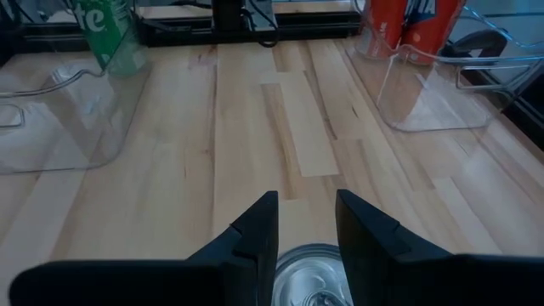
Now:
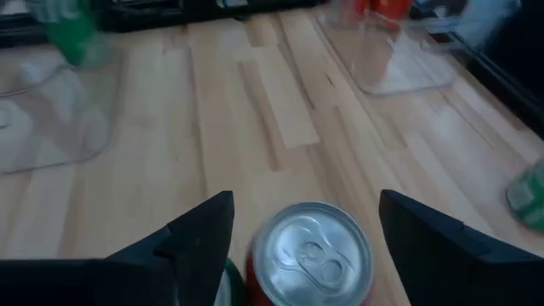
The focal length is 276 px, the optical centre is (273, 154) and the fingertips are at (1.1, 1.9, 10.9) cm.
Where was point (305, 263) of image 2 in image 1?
out of view
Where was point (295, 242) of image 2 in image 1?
[304, 293]
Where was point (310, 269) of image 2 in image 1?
out of view
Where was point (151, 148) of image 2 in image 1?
[163, 162]
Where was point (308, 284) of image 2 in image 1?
out of view
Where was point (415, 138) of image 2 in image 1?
[443, 179]
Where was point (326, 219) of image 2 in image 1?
[338, 266]
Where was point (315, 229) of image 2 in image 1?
[329, 280]
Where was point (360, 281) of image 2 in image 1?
out of view
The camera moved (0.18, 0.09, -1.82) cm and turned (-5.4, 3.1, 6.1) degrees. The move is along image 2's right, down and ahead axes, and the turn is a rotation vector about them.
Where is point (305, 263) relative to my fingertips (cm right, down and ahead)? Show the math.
In image 1: out of view, so can't triangulate
Estimated depth ≈ 12.5 cm
Right of the camera = (x - centre x) · depth / focal length = (305 - 273) · 12.5 / 276 = 1.4 cm
Down from the camera = (y - centre y) · depth / focal length = (263 - 154) · 12.5 / 276 = 4.9 cm
From the fingertips = (right, down, depth) - fingertips = (1.4, 4.9, 12.5) - (1.1, 1.9, 10.9) = (0.3, 3.0, 1.6) cm
Is that point where the fingertips would close? no
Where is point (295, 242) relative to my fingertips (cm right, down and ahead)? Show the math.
In image 1: (304, 293)
Lens distortion: small
With the camera's turn undone = (304, 293) rotated by (5.4, -3.1, -6.1) degrees = (301, 258)
Shift in y = 258 - 242 = 16 px
Pixels from centre = 258 - 154 = 104 px
Depth = (focal length · move down - pixels from centre · move ahead) / shift = (276 · 0.09 - 104 · (-1.82)) / 16 = (24.84 - (-189.28)) / 16 = 214.12 / 16 = 13.4 cm
Right of the camera = (x - centre x) · depth / focal length = (295 - 273) · 13.4 / 276 = 1.1 cm
Down from the camera = (y - centre y) · depth / focal length = (242 - 154) · 13.4 / 276 = 4.3 cm
From the fingertips = (right, down, depth) - fingertips = (1.1, 4.3, 13.4) - (1.1, 1.9, 10.9) = (0.0, 2.4, 2.5) cm
Is that point where the fingertips would close? no
